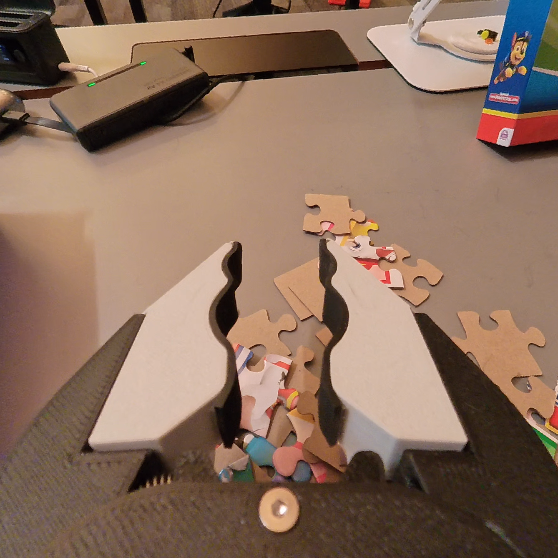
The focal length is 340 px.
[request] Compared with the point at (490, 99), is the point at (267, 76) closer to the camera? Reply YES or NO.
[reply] NO
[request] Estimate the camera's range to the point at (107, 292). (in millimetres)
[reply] roughly 209 millimetres
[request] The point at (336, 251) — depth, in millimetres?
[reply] roughly 124 millimetres
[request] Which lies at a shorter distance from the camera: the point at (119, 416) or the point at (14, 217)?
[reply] the point at (119, 416)
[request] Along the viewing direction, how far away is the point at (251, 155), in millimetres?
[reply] roughly 287 millimetres
